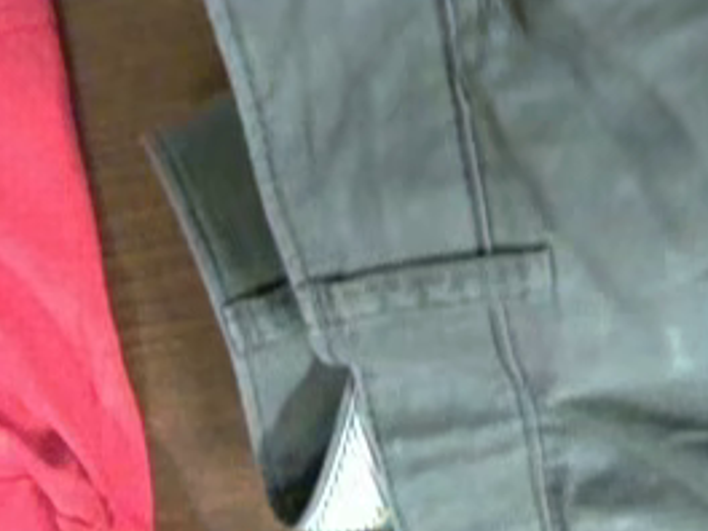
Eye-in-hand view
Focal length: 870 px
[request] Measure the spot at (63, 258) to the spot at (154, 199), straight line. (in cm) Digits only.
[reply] 2.8
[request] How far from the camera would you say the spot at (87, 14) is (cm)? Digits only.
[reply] 23.9
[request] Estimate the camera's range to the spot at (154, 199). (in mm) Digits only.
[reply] 237
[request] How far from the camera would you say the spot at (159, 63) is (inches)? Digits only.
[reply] 9.4
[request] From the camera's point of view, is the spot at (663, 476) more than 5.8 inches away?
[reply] yes
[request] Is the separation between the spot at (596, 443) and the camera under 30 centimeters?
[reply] yes
